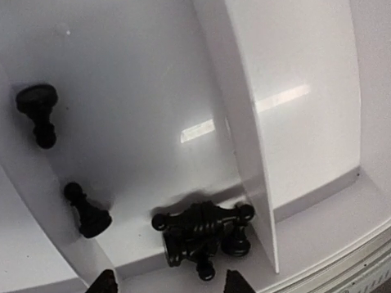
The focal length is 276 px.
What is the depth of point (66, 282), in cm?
13.7
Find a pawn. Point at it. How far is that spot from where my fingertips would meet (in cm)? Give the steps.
Where the fingertips would meet: pixel (171, 284), depth: about 9.3 cm
Pawn: pixel (88, 211), depth: about 11.4 cm
Forward = object depth - fingertip depth = 11.4 - 9.3 = 2.1 cm
Right of the fingertips: about -3.6 cm
Down from the fingertips: about -2.2 cm
Total distance = sqrt(forward^2 + right^2 + down^2) = sqrt(2.1^2 + (-3.6)^2 + (-2.2)^2) = 4.7 cm
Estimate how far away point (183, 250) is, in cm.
12.3
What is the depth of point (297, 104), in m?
0.12
